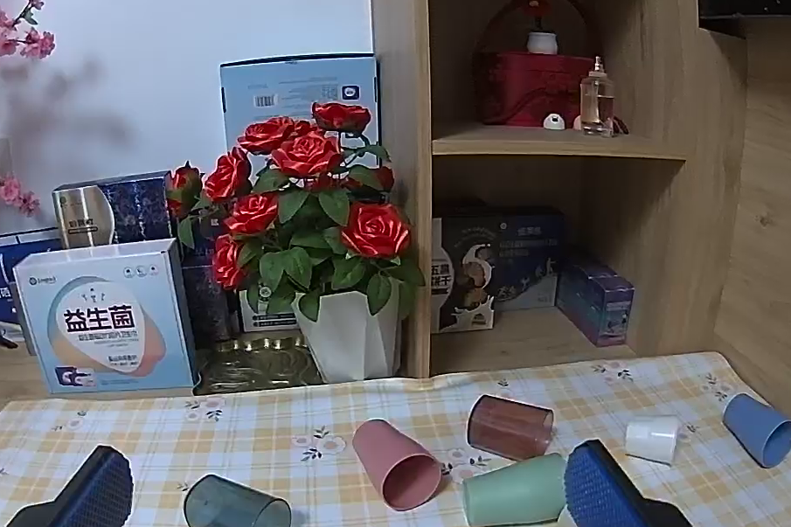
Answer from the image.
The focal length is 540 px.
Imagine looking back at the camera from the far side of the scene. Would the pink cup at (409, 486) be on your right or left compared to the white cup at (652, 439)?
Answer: Right
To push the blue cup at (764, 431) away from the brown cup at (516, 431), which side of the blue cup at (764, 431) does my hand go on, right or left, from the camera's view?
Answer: Left
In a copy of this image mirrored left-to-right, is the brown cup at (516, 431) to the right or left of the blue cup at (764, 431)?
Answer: Right
